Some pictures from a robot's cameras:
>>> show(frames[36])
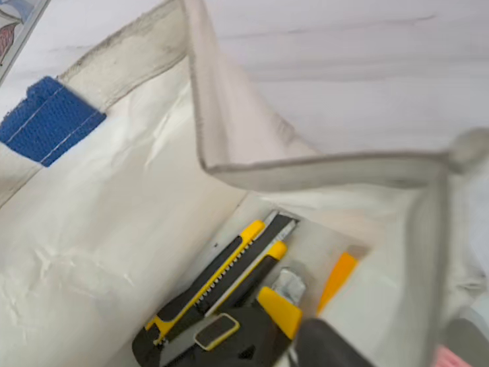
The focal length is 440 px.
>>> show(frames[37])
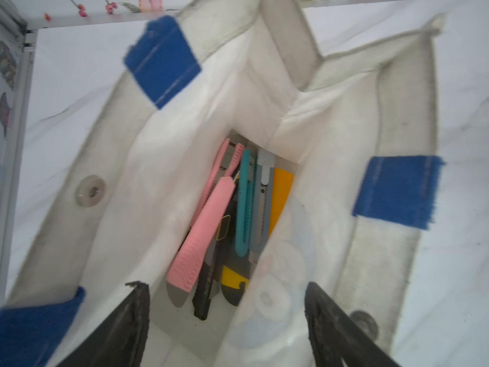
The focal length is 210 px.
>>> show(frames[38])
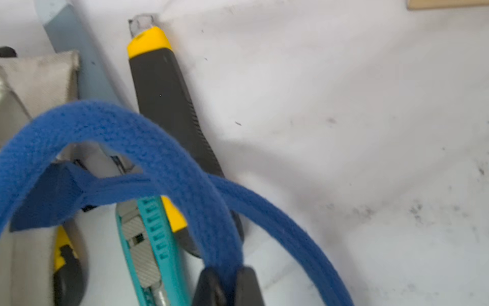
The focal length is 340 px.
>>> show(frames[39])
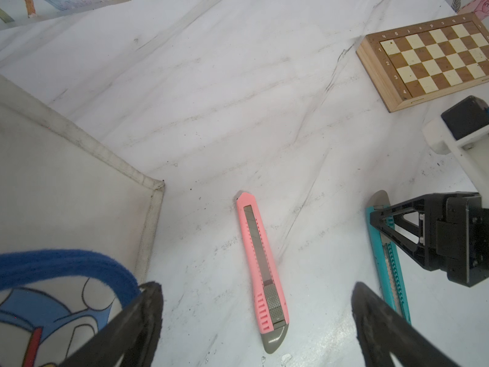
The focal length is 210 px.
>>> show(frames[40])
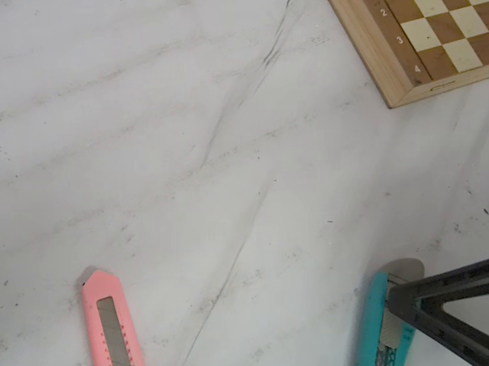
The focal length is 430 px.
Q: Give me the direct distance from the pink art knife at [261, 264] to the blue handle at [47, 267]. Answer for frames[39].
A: ~18.0 cm.
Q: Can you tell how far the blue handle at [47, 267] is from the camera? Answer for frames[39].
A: ~10.0 cm.
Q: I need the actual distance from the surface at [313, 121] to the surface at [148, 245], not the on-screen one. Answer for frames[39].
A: ~26.5 cm.
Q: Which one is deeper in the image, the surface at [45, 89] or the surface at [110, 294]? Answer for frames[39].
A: The surface at [45, 89].
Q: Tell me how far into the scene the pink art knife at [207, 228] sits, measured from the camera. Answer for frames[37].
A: ~27.3 cm.
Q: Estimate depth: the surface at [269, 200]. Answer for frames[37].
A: ~30.5 cm.
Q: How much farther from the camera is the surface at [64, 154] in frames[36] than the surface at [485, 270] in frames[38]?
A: 3.4 cm.
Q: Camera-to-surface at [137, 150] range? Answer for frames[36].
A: ~24.3 cm.
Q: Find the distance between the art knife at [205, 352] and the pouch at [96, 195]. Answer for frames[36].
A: ~12.5 cm.
